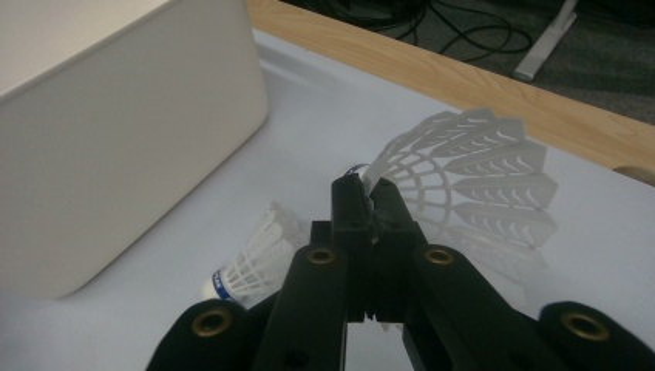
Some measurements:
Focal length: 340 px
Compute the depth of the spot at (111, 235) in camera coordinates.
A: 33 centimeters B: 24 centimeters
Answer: B
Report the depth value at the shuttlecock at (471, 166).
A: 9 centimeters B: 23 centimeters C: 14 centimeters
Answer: C
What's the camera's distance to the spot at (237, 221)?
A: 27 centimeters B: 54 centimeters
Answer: A
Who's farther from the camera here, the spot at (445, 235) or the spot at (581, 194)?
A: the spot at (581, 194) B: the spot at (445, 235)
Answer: A
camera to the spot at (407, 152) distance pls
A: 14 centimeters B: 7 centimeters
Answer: A
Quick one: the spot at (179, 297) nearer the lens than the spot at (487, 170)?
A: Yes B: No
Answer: B
